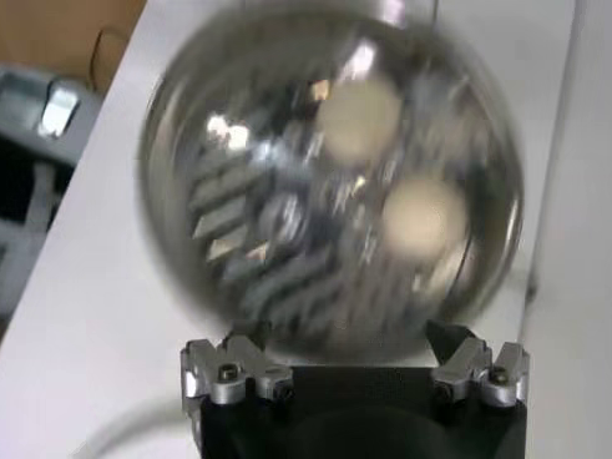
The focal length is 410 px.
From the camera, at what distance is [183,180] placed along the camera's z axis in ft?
1.114

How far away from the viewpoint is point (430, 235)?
0.344m

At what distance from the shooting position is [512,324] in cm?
52.7

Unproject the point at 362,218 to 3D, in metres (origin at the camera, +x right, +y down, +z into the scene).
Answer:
(0.051, -0.009, 0.364)

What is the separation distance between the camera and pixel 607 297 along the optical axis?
53.3 centimetres

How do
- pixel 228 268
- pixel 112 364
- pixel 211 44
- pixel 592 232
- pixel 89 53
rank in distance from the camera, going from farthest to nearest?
pixel 89 53, pixel 592 232, pixel 112 364, pixel 228 268, pixel 211 44

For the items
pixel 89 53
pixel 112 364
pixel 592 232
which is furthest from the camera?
pixel 89 53

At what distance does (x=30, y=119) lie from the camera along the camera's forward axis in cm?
103.2

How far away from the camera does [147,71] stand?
0.518 metres

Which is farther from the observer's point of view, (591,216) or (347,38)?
(591,216)

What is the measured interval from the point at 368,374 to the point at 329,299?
19.2 cm

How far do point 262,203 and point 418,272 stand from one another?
0.480 feet

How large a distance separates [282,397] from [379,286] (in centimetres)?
22.0

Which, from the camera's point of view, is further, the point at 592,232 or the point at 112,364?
the point at 592,232

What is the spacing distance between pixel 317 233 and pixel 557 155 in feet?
1.406

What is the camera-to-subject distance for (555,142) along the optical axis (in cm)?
57.9

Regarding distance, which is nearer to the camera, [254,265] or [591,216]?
[254,265]

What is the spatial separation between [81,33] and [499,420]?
57.58 inches

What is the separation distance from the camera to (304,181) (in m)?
0.361

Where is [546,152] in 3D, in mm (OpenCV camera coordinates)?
(354, -113, 578)

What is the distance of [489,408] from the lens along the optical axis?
5.56 inches

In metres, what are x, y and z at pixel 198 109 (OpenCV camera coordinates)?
(-0.088, -0.099, 0.343)

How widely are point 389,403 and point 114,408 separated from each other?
1.352 feet
